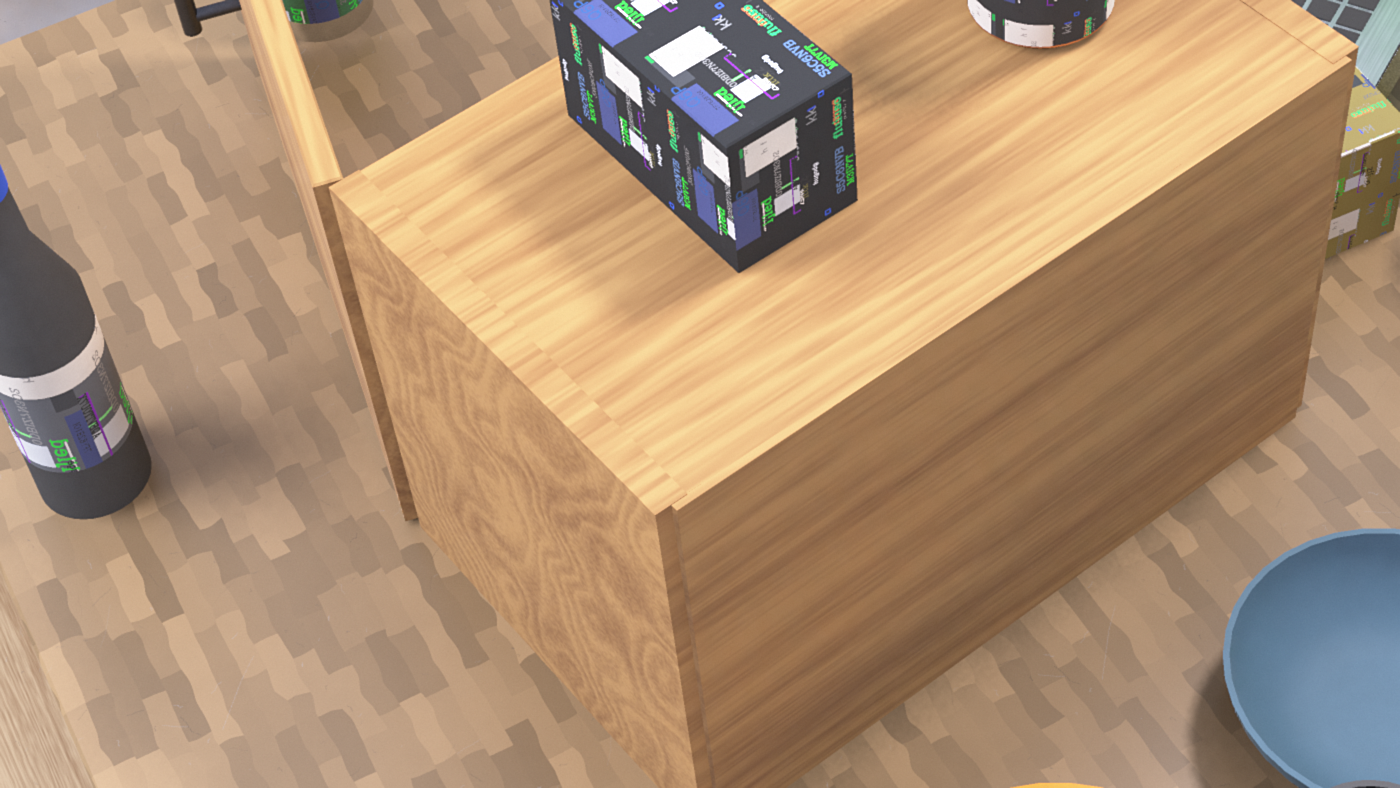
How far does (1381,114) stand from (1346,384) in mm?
142

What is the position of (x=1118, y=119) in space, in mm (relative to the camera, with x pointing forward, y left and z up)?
(1121, -181, 119)

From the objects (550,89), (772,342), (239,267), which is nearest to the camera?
(772,342)

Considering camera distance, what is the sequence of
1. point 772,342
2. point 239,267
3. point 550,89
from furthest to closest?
1. point 239,267
2. point 550,89
3. point 772,342

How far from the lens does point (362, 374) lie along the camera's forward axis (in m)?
1.274

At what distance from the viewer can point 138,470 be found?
1.344m

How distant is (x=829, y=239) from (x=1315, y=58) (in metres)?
0.235

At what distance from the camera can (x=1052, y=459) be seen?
1180 millimetres

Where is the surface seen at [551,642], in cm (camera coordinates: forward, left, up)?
(123.3, 7.1, -11.9)

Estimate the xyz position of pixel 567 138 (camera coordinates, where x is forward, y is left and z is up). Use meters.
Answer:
(1.140, 0.058, 0.113)

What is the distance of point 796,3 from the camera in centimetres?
118.4

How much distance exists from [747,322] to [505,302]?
10.3cm

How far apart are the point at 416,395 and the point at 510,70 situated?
0.391 metres

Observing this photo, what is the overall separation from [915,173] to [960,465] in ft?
0.423

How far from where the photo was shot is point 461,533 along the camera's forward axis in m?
1.263

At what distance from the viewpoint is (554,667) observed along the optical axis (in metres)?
1.254

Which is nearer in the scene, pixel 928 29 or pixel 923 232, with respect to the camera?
pixel 923 232

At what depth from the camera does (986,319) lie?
3.501 ft

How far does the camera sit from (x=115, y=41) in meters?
1.579

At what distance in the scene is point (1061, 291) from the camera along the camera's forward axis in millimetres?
1093

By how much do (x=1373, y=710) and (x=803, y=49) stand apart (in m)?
0.425

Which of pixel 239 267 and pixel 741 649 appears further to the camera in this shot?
pixel 239 267

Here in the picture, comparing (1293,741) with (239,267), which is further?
(239,267)
